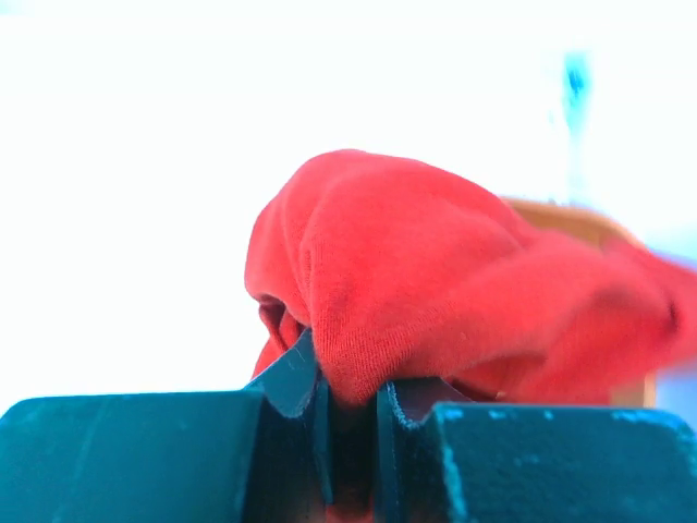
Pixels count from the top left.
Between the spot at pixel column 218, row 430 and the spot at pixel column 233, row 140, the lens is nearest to the spot at pixel column 218, row 430.
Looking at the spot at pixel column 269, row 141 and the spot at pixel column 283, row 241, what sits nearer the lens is the spot at pixel column 283, row 241.
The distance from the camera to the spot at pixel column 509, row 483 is 3.0 cm.
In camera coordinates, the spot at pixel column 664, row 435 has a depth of 3.2 cm.
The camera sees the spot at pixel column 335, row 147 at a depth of 58.0 cm.
